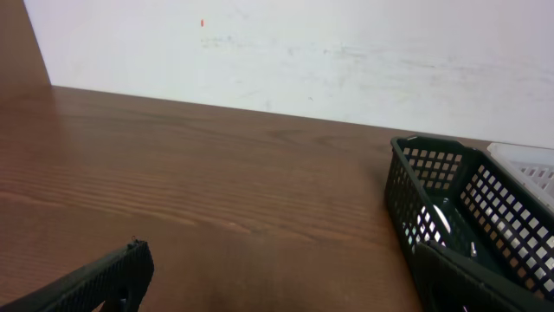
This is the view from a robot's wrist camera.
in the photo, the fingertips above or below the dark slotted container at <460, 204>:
below
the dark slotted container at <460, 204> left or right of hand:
right
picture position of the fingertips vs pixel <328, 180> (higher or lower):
lower
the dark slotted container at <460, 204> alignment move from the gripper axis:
25.2 cm to the right and 15.9 cm down
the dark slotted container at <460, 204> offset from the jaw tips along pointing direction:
24.9 cm
